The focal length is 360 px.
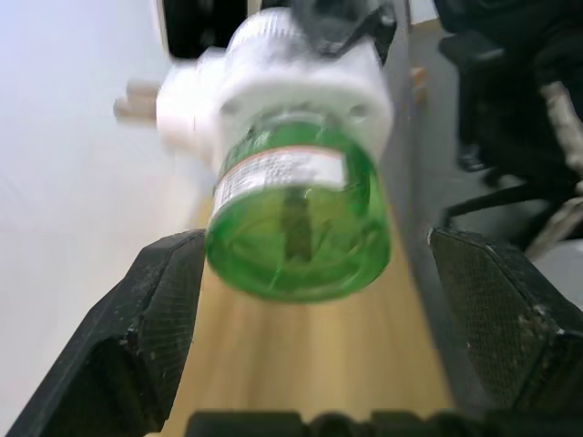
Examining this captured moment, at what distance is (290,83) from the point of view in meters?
0.097

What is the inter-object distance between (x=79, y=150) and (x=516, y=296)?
16.00 inches

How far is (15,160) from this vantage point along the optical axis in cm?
29.5

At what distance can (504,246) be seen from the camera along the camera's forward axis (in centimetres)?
8.1

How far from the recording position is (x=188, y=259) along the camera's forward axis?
0.087 metres

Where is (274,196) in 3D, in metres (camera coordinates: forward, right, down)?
(0.086, -0.004, -0.005)

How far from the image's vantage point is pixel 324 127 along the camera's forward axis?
97 millimetres

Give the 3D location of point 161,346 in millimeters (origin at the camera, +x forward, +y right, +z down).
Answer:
(68, -25, 25)

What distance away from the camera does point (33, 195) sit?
30.3 centimetres

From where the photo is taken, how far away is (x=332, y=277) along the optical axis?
0.340 feet

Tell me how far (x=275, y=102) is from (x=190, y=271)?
52mm

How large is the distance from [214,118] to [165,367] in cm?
7.0

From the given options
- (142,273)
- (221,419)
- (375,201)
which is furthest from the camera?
(375,201)

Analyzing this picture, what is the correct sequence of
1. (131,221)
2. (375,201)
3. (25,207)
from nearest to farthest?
(375,201), (25,207), (131,221)

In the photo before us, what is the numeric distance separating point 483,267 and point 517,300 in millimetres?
13

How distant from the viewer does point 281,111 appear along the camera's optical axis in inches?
4.01

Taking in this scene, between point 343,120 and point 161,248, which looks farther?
point 343,120

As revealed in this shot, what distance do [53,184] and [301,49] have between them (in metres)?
0.317

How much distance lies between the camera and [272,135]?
9.6 cm

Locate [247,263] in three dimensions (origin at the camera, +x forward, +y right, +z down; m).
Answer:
(0.099, -0.012, 0.013)

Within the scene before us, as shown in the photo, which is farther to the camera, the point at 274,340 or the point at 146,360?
the point at 274,340

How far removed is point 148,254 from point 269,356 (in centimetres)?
28.4
